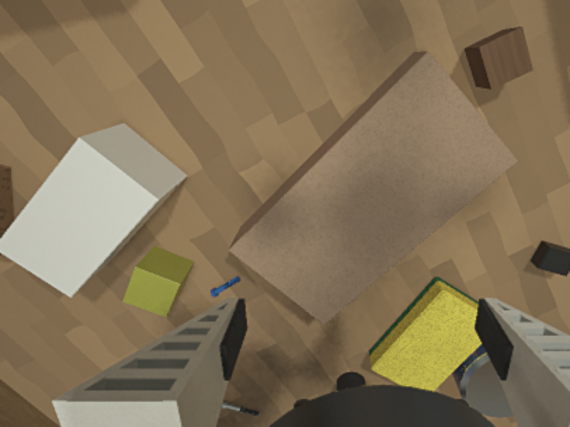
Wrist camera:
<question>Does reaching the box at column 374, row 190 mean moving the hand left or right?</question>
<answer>right</answer>
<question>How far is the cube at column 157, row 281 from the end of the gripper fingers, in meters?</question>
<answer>0.20</answer>
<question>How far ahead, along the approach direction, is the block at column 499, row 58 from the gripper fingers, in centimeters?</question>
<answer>13</answer>
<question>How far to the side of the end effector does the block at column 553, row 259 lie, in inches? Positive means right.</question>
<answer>7</answer>
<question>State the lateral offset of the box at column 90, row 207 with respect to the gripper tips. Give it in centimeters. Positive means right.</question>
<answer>-17</answer>
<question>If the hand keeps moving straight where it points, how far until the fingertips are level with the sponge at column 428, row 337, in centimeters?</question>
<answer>14</answer>
